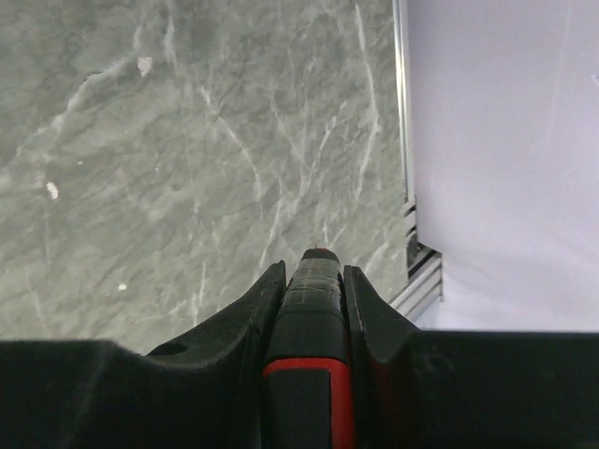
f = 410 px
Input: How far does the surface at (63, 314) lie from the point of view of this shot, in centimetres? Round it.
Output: 23 centimetres.
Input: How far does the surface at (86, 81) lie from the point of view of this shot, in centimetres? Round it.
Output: 19 centimetres.
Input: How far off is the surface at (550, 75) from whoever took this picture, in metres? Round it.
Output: 0.29 metres.
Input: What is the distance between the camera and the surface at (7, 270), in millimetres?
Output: 202 millimetres.
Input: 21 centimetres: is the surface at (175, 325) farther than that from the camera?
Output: Yes.
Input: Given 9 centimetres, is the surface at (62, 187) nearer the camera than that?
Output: No.
